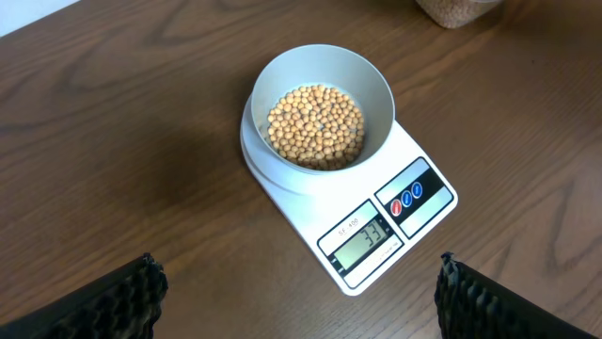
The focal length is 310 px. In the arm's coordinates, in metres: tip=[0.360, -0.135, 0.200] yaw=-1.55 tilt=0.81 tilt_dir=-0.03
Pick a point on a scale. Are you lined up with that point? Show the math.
Scale: pixel (428, 202)
Spot straight below the gripper: (289, 280)
Error right in the image ≈ 0.137 m
Error up in the image ≈ 0.073 m
Image right, in the arm's axes = (cos(yaw), sin(yaw)) = (cos(-1.55), sin(-1.55)) = (0.021, -1.000)
Image up, in the arm's axes = (-sin(yaw), cos(yaw)) = (1.000, 0.021)
Move = error right × image right + error up × image up = 0.137 × (0.021, -1.000) + 0.073 × (1.000, 0.021) = (0.076, -0.135) m
Target = tip + move = (0.360, -0.135) + (0.076, -0.135) = (0.436, -0.270) m
Distance to move = √(0.076² + (-0.135)²) = 0.155 m
Lined up (within 0.02 m)? 0.155 ≥ 0.02, so no
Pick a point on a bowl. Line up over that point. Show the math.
Bowl: pixel (282, 80)
Spot straight below the gripper: (289, 280)
Error right in the image ≈ -0.010 m
Error up in the image ≈ 0.174 m
Image right, in the arm's axes = (cos(yaw), sin(yaw)) = (cos(-1.55), sin(-1.55)) = (0.021, -1.000)
Image up, in the arm's axes = (-sin(yaw), cos(yaw)) = (1.000, 0.021)
Move = error right × image right + error up × image up = -0.010 × (0.021, -1.000) + 0.174 × (1.000, 0.021) = (0.174, 0.014) m
Target = tip + move = (0.360, -0.135) + (0.174, 0.014) = (0.534, -0.121) m
Distance to move = √(0.174² + 0.014²) = 0.175 m
Lined up to begin with (within 0.02 m)? 0.175 ≥ 0.02, so no
